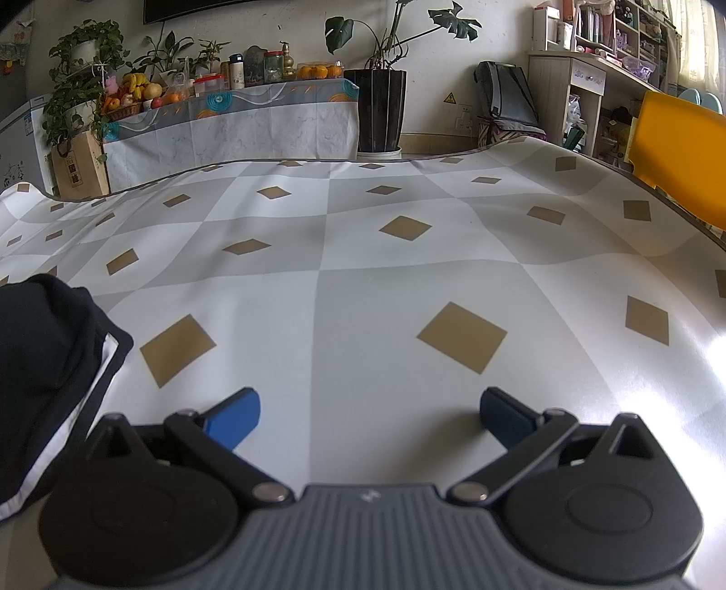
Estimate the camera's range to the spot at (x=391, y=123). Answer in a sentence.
From where the picture was taken, the spot at (x=391, y=123) is about 138 centimeters away.
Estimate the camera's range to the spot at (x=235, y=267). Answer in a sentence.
From where the picture was taken, the spot at (x=235, y=267) is about 29 centimeters away.
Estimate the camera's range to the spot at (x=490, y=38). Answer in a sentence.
From where the picture was taken, the spot at (x=490, y=38) is about 131 centimeters away.
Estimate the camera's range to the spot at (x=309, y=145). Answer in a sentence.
From where the picture was taken, the spot at (x=309, y=145) is about 133 centimeters away.
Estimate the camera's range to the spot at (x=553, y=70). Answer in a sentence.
From where the picture was taken, the spot at (x=553, y=70) is about 122 centimeters away.
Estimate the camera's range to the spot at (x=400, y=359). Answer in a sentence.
From where the picture was taken, the spot at (x=400, y=359) is about 18 centimeters away.
